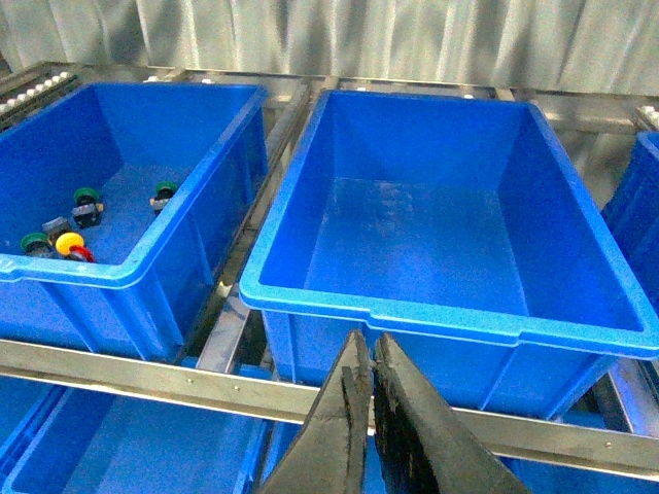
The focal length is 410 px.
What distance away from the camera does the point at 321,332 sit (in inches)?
15.28

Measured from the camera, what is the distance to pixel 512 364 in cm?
37.2

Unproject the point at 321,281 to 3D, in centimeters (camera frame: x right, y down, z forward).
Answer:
(-1.1, 4.4, 60.5)

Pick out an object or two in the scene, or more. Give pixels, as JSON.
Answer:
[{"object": "empty crate", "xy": [454, 309]}]

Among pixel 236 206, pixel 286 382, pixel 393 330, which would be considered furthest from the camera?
pixel 236 206

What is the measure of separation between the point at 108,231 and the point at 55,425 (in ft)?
1.228

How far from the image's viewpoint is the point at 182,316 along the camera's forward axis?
48.7cm

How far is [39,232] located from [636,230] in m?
0.889

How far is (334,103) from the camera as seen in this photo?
74.1 cm

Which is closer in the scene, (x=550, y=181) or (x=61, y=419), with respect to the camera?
(x=550, y=181)

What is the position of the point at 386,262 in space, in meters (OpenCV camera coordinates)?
(0.088, 0.017, 0.633)

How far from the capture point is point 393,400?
0.076 meters

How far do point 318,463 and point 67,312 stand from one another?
1.485 feet

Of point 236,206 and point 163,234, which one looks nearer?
point 163,234

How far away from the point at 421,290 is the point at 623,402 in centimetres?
26.0

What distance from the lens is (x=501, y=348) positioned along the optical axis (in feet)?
1.162

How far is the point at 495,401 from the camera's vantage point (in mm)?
419

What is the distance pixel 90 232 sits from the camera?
67.8cm
